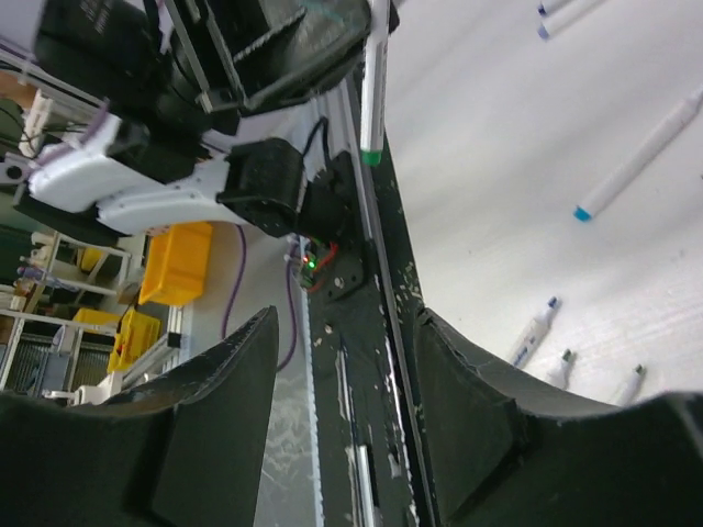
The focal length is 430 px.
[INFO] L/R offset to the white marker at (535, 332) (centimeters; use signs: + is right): 13.2
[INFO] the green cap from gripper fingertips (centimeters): 8.8
